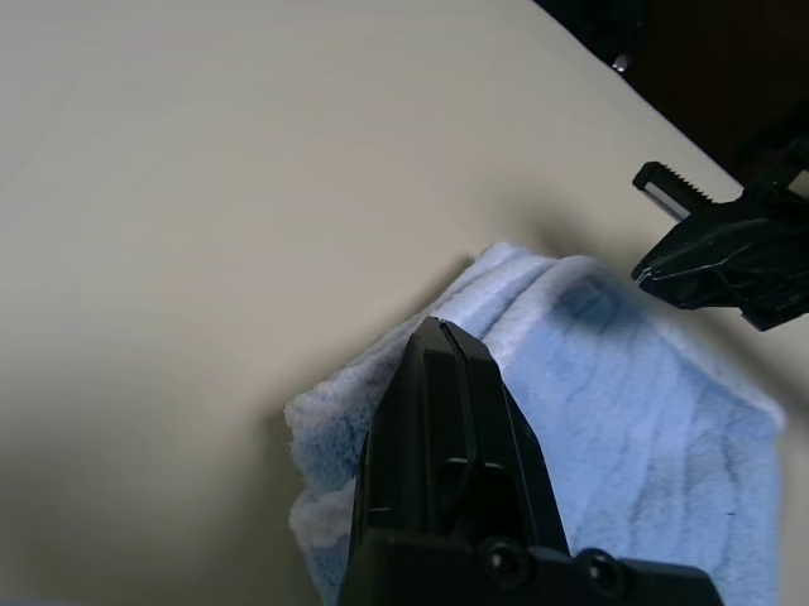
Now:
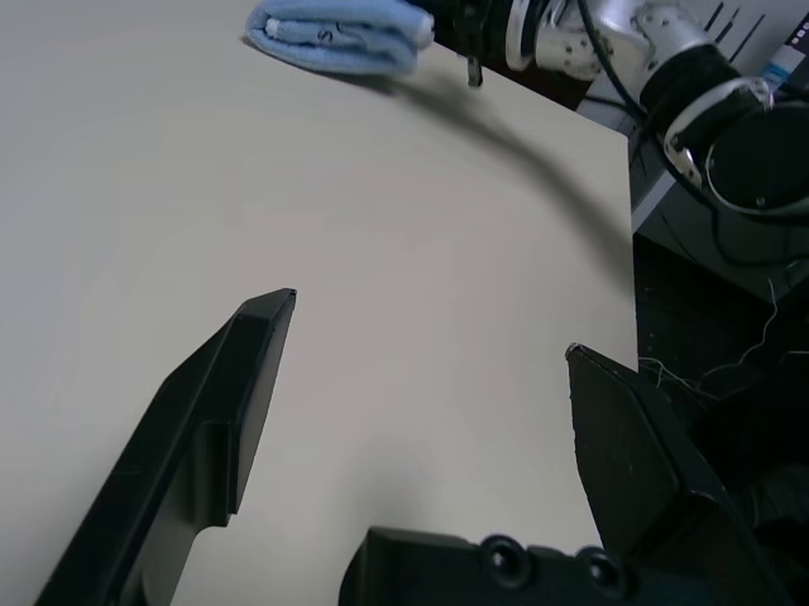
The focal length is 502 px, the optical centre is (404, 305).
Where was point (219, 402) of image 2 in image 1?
on the gripper
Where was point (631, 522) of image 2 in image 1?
on the gripper
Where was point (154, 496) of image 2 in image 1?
on the gripper
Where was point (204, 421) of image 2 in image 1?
on the gripper
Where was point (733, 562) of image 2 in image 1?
on the gripper
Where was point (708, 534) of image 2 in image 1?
on the gripper
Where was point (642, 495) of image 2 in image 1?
on the gripper
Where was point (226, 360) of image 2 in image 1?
on the gripper
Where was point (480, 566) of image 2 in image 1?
on the gripper
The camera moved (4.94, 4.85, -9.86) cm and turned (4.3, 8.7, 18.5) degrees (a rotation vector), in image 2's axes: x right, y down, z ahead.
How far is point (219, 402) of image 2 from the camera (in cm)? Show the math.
Same point in image 1: it moves with the camera, so can't triangulate
Depth by eye ≈ 7.5 cm
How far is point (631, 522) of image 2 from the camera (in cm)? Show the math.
Same point in image 1: it moves with the camera, so can't triangulate
Depth by eye ≈ 8.8 cm
